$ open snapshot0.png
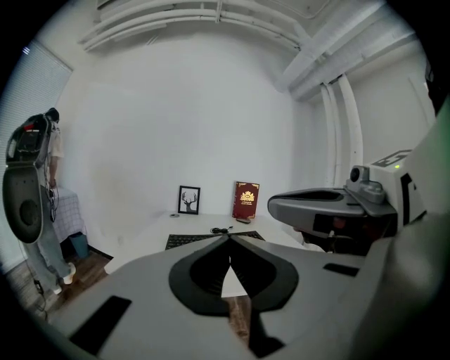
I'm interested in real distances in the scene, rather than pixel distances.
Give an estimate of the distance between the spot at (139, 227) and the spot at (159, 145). Approx. 0.715 meters
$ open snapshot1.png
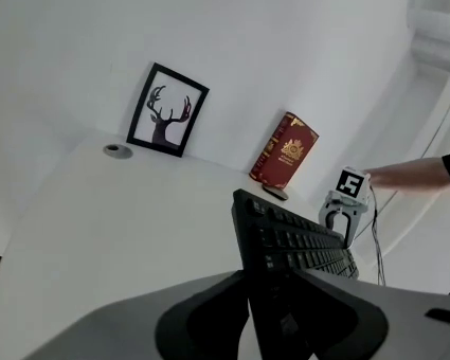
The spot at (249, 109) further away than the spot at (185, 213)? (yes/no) Yes
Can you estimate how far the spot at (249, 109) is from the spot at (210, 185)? Approx. 0.270 meters
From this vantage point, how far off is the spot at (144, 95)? Approx. 0.368 meters
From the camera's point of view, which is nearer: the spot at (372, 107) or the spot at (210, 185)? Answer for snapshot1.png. The spot at (210, 185)
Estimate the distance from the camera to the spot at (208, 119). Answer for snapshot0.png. Approx. 0.752 meters
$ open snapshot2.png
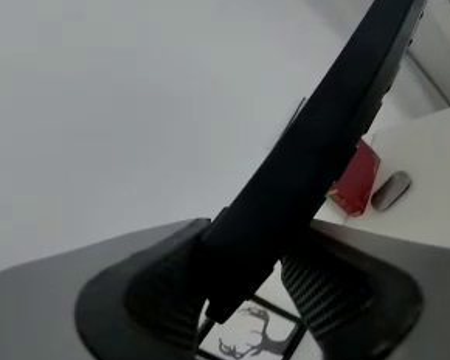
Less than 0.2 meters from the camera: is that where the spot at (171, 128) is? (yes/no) No
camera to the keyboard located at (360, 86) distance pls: Approx. 0.085 meters
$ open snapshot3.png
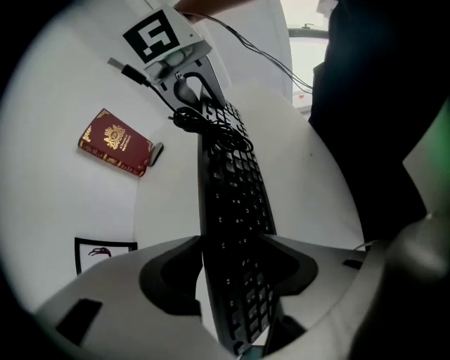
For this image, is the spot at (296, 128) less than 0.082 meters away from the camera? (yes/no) No
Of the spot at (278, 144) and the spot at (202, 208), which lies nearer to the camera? The spot at (202, 208)
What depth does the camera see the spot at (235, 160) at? Approx. 0.143 meters
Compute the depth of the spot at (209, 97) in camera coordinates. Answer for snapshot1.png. Approx. 0.431 meters
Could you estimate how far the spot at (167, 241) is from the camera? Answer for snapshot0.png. Approx. 0.398 meters
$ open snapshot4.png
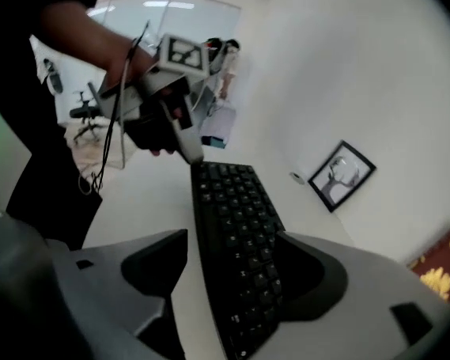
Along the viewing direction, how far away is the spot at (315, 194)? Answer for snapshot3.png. Approx. 0.146 meters
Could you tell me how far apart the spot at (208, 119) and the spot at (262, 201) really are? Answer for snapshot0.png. Approx. 0.789 meters
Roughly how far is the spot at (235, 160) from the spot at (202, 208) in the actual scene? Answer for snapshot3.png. Approx. 0.079 meters
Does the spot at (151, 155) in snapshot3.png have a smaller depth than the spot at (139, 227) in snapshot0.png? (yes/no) Yes
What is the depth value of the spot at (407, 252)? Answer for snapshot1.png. Approx. 0.430 meters
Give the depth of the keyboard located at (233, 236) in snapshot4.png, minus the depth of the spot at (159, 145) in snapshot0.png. -0.577 meters
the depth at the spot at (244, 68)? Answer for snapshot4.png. Approx. 1.280 meters
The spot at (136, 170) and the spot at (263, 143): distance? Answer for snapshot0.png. Approx. 1.058 meters
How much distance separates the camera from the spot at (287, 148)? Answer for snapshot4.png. Approx. 0.572 meters
